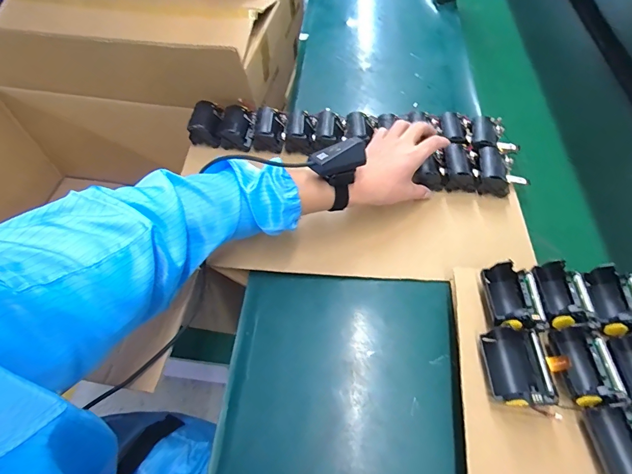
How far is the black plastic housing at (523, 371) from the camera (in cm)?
37.1
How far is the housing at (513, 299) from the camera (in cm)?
41.1
